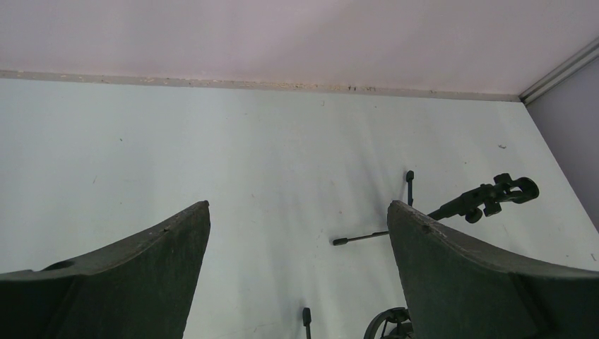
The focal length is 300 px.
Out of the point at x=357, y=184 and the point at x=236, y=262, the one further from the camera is the point at x=357, y=184.
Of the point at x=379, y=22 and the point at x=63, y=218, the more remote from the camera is the point at x=379, y=22.
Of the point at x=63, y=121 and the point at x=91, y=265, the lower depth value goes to the point at x=91, y=265.
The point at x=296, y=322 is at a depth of 41 centimeters.
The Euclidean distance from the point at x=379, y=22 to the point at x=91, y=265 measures 54 centimeters.
